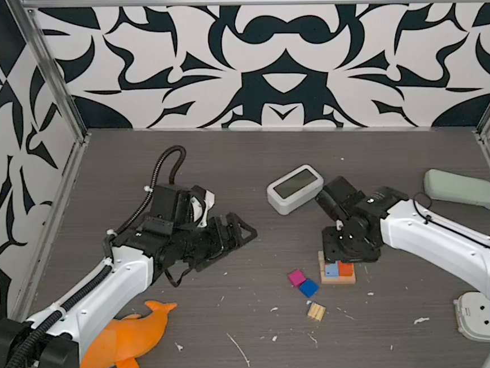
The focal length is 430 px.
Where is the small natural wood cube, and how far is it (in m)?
(316, 311), 0.883 m
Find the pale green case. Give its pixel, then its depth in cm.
(449, 185), 108.3 cm
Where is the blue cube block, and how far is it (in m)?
(308, 288), 0.931 m
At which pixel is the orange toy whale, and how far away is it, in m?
(118, 345), 0.796 m
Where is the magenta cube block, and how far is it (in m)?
(297, 278), 0.939 m
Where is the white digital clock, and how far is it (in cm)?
(297, 187), 104.7 cm
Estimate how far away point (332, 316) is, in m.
0.891
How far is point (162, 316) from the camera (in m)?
0.873
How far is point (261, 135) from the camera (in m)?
1.278
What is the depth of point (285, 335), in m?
0.867
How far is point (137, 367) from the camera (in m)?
0.787
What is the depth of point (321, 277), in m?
0.937
